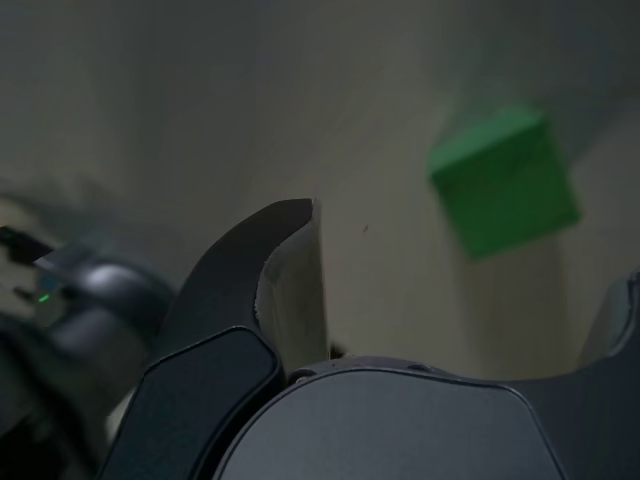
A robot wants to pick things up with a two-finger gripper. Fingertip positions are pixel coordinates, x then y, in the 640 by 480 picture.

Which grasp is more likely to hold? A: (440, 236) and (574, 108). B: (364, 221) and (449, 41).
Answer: A

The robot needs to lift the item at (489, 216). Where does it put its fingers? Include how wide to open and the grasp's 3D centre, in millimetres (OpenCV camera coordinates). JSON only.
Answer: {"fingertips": [[422, 203], [578, 137]], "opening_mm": 63, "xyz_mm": [73, -28, 160]}

